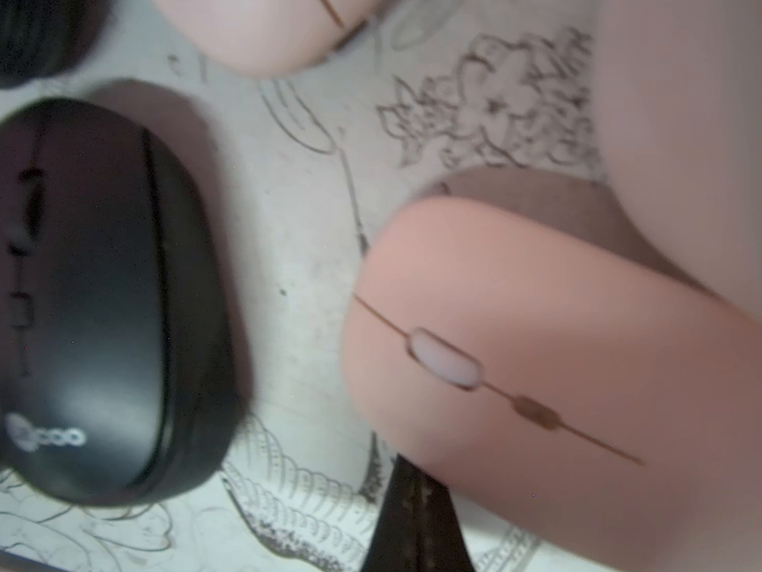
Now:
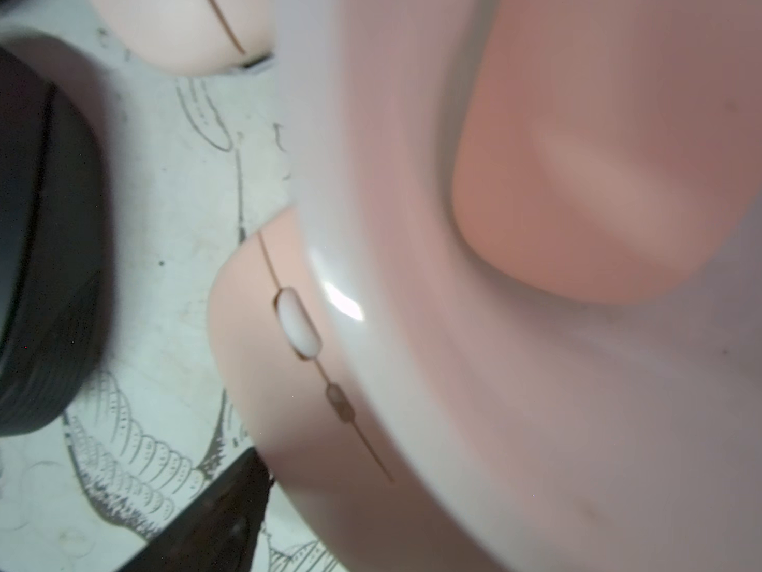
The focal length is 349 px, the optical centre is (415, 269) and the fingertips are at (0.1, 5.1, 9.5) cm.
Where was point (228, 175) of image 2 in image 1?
[335, 180]
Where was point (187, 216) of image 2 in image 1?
[300, 236]
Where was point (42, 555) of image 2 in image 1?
out of view
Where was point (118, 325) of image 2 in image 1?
[252, 364]
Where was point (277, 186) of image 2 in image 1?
[394, 178]
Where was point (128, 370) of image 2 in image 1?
[270, 408]
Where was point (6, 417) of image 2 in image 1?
[179, 478]
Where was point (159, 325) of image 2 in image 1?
[292, 356]
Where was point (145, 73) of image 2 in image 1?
[226, 91]
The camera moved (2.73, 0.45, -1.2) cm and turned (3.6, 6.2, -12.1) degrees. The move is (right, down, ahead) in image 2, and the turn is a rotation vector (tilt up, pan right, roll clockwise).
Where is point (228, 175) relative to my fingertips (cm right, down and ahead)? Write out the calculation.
Match in image 1: (335, 180)
Lens distortion: small
Corrected for the turn = (335, 180) rotated by (-3.6, -6.2, 12.1) degrees = (315, 182)
Shift in x = 315 - 228 = 87 px
Pixels from centre = 315 - 415 = -100 px
Depth = (focal length * move right - pixels from centre * move ahead) / shift = (349 * 2.73 - (-100) * (-1.2)) / 87 = (952.77 - 120) / 87 = 832.77 / 87 = 9.6 cm
Right of the camera ~ -5.1 cm
Down from the camera ~ -2.4 cm
From the fingertips = (right, down, depth) - fingertips = (-5.1, -2.4, 9.6) - (0.1, 5.1, 9.5) = (-5.2, -7.5, 0.1) cm
Is that point where the fingertips would close? no
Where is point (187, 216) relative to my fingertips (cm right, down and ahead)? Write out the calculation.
Match in image 1: (300, 236)
Lens distortion: small
Corrected for the turn = (300, 236) rotated by (-3.6, -6.2, 12.1) degrees = (265, 229)
Shift in x = 265 - 187 = 78 px
Pixels from centre = 265 - 415 = -150 px
Depth = (focal length * move right - pixels from centre * move ahead) / shift = (349 * 2.73 - (-150) * (-1.2)) / 78 = (952.77 - 180) / 78 = 772.77 / 78 = 9.9 cm
Right of the camera = (x - centre x) * depth / focal length = (187 - 415) * 9.9 / 349 = -6.5 cm
Down from the camera = (y - centre y) * depth / focal length = (216 - 269) * 9.9 / 349 = -1.5 cm
From the fingertips = (right, down, depth) - fingertips = (-6.5, -1.5, 9.9) - (0.1, 5.1, 9.5) = (-6.6, -6.6, 0.4) cm
Is that point where the fingertips would close? no
